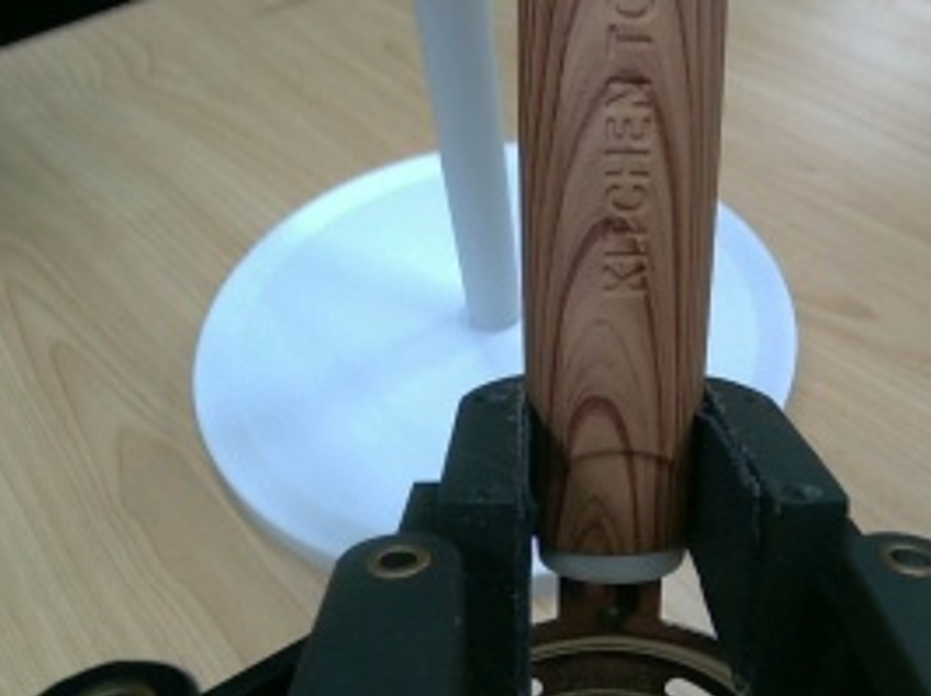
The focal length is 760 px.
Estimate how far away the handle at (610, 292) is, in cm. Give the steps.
Actual size ≈ 2.2 cm
Edge pixels: (526, 292), (708, 292)
Apparent size = 708 - 526 = 182 px
Depth = focal length × actual size / apparent size = 760 × 2.2 / 182 = 9.2 cm
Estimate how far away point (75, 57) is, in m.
0.427
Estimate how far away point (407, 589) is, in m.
0.067
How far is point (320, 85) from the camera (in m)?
0.393
